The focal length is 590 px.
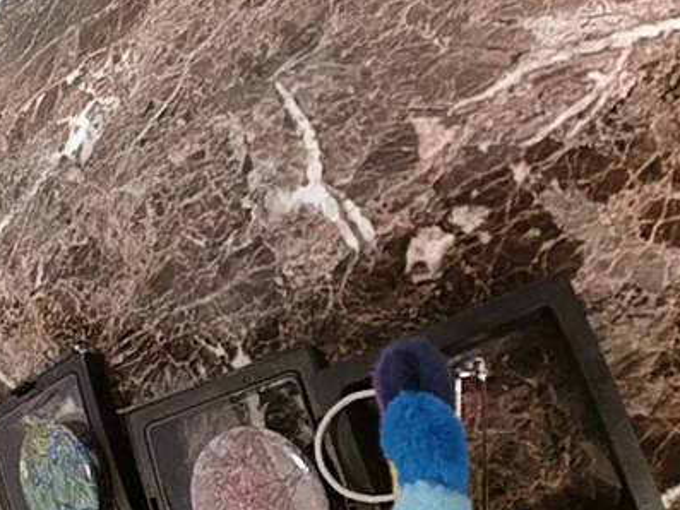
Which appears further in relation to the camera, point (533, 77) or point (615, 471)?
point (533, 77)

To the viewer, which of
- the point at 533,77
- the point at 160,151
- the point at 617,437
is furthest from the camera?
the point at 160,151

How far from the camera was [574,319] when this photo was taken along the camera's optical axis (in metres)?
0.129

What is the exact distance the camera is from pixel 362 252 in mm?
173

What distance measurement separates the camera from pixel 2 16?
29.3 centimetres

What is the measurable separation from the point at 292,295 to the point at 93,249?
0.089 meters

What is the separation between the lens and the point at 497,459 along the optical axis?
144mm

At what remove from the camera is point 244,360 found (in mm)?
179

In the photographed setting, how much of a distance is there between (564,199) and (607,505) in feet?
0.279

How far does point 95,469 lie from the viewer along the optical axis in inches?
6.79

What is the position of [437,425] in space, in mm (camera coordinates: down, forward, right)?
(25, 82, 14)

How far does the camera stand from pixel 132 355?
0.638 ft

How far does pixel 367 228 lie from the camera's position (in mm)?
175

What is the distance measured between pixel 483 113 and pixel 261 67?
0.277ft

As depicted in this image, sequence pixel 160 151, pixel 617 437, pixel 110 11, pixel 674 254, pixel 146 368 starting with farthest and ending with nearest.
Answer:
pixel 110 11 → pixel 160 151 → pixel 146 368 → pixel 674 254 → pixel 617 437

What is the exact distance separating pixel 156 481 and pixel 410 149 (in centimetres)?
13.0

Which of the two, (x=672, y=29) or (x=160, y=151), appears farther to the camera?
(x=160, y=151)

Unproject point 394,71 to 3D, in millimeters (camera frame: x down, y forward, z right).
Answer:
(-60, 185, 17)

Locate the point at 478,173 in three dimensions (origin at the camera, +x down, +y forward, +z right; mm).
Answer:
(-24, 167, 40)

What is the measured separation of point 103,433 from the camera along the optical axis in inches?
7.09

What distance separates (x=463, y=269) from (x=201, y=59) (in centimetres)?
13.3

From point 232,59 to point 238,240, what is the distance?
0.073m

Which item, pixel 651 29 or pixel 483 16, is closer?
pixel 651 29
